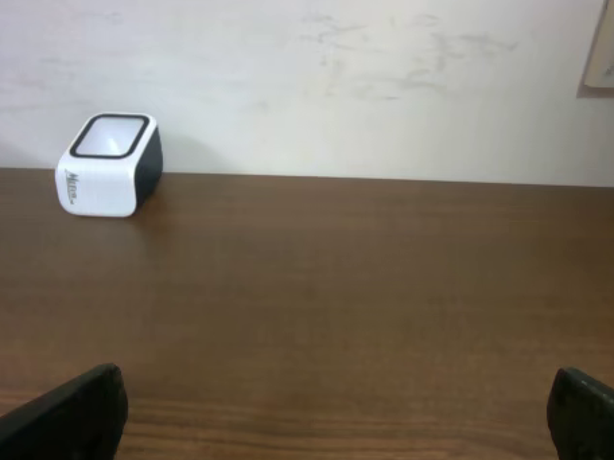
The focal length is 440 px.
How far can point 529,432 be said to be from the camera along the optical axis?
268 mm

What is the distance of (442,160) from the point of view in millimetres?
608

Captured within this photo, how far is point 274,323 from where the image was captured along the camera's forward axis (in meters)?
0.360

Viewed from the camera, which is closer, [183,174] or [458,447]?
[458,447]

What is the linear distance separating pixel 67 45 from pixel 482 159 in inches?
22.22

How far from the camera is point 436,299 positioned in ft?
1.268

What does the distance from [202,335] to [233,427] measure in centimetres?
9.0

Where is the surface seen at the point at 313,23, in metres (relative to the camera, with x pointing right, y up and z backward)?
(0.008, 0.253, -0.532)

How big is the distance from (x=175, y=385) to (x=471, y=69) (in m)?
0.497

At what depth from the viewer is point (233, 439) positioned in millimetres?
269

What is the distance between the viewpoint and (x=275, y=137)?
0.605 meters

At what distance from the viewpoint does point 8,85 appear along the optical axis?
59.0 centimetres

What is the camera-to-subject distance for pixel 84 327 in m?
0.357

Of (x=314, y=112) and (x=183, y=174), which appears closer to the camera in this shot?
(x=314, y=112)

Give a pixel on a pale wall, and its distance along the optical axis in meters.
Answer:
[353, 81], 0.562 meters

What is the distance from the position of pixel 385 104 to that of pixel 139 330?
407mm

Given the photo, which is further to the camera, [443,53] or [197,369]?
[443,53]

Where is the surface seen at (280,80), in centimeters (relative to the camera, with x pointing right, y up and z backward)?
(-3.3, 19.4, -56.6)
